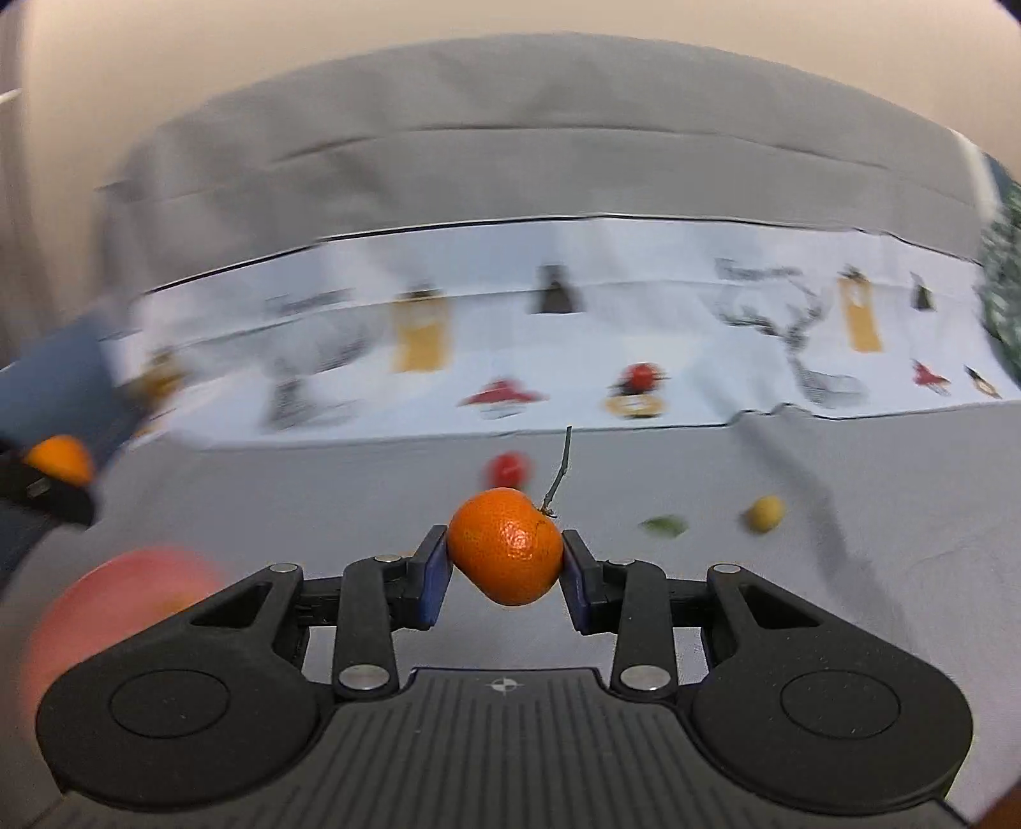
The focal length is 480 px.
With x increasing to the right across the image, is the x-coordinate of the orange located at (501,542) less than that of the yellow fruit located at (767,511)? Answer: yes
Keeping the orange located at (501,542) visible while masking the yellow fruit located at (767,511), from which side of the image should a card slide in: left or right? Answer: right
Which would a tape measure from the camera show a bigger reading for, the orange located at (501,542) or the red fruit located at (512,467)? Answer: the red fruit
